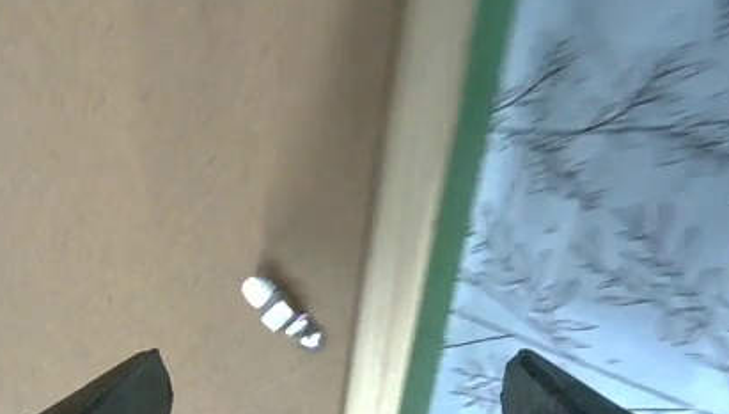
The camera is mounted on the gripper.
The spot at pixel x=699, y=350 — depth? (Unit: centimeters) 15.2 centimeters
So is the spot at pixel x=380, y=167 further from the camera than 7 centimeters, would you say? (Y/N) Y
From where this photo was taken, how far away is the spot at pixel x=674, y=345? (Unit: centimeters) 15.5 centimeters
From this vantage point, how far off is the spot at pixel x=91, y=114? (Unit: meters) 0.212 meters
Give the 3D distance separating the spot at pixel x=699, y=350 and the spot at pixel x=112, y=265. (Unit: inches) 6.4 inches
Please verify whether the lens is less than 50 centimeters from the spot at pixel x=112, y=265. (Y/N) Y
